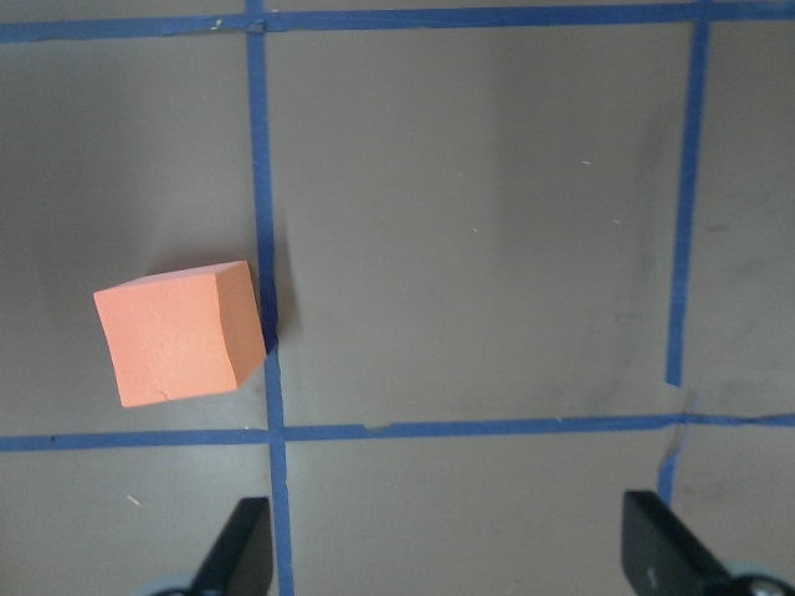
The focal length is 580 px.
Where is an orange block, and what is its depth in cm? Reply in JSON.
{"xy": [183, 332], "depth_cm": 28.4}
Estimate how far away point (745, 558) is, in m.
0.378
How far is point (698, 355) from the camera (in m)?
0.351
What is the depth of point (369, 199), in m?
0.330
